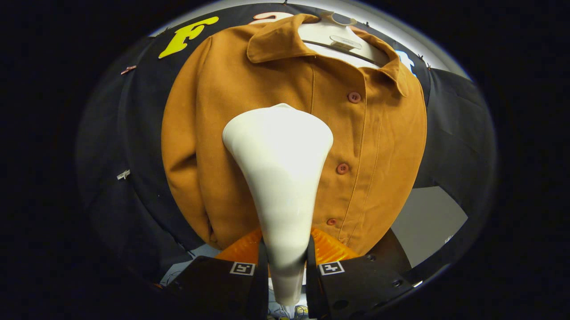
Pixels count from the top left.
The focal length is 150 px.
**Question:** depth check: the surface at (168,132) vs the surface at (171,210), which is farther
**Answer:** the surface at (171,210)

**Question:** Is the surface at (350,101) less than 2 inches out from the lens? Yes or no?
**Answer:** no

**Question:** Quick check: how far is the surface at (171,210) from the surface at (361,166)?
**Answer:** around 40.2 inches

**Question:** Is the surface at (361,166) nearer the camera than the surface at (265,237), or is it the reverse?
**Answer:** the surface at (265,237)

